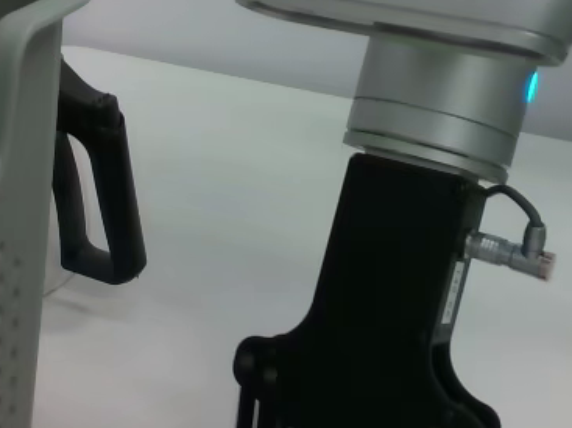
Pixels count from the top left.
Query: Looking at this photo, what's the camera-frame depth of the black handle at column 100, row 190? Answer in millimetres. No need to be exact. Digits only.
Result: 437
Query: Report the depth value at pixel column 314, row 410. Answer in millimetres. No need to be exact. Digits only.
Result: 284
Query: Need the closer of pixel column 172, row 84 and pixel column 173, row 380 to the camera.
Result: pixel column 173, row 380
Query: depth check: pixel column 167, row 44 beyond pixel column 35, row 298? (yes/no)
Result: Yes
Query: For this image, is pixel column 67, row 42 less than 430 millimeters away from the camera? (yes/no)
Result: No
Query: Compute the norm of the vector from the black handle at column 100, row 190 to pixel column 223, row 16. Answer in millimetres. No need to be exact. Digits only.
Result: 425
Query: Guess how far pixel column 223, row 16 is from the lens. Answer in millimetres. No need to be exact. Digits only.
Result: 828
